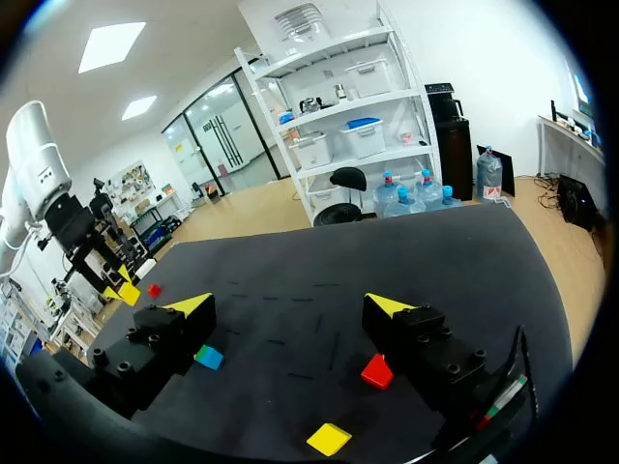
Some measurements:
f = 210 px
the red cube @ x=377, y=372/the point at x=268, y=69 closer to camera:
red cube @ x=377, y=372
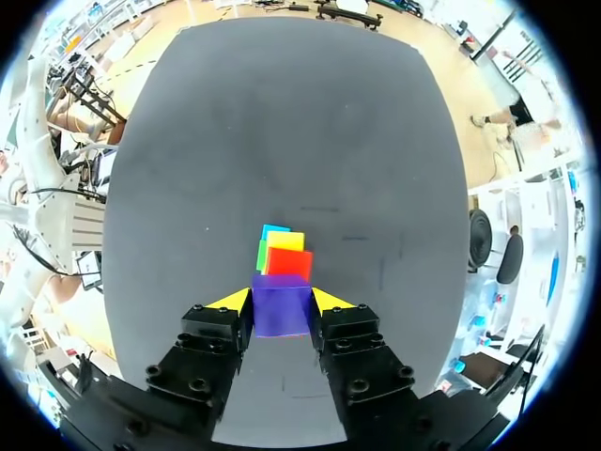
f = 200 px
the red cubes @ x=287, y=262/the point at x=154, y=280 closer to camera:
red cubes @ x=287, y=262
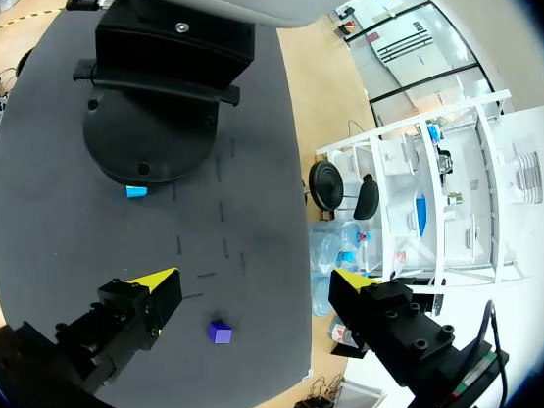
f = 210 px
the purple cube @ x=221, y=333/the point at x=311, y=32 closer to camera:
purple cube @ x=221, y=333
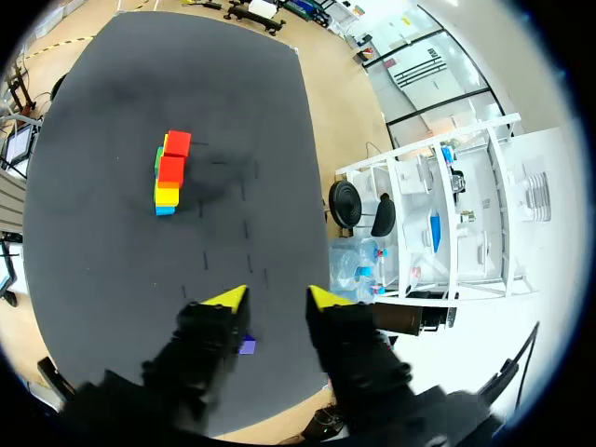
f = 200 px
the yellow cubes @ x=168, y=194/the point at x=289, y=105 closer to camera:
yellow cubes @ x=168, y=194
